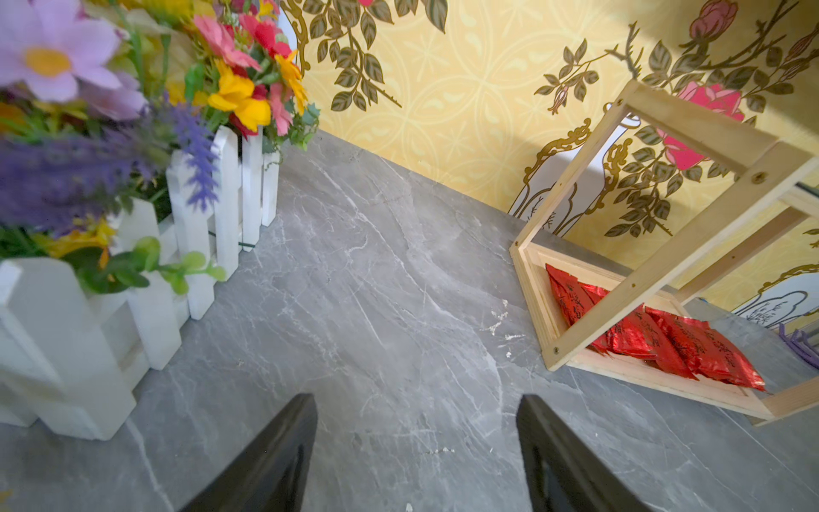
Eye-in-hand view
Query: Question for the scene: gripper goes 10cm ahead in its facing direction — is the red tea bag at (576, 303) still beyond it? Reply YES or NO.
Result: YES
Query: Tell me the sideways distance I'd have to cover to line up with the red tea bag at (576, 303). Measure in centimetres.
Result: Right: 17.9cm
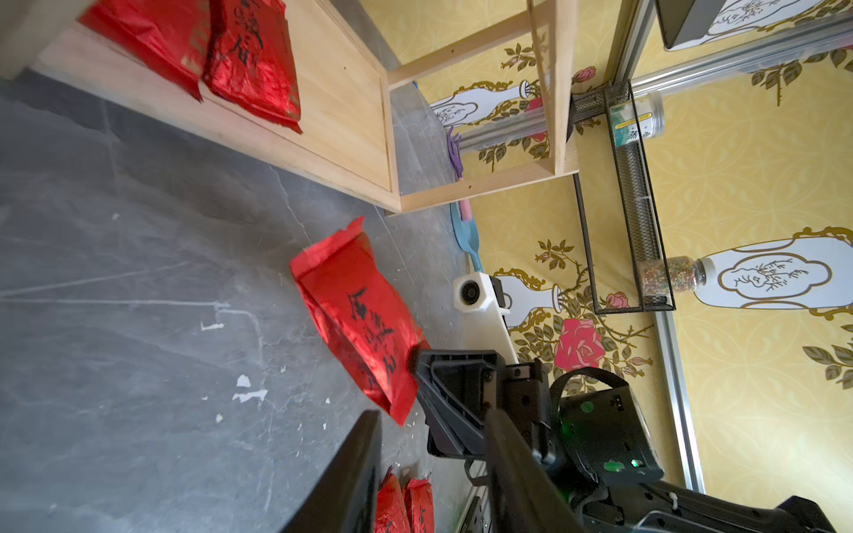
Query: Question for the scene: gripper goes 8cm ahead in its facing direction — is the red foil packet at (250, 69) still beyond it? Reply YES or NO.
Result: YES
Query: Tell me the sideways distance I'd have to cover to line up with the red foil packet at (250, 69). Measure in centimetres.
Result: Left: 10.7cm
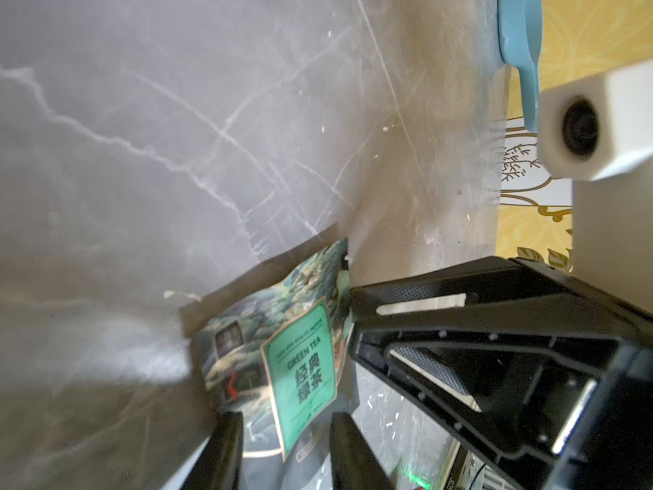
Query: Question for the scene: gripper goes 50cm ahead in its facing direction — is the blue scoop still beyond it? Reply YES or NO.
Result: NO
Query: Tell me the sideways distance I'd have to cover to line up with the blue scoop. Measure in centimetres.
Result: Right: 24.9cm
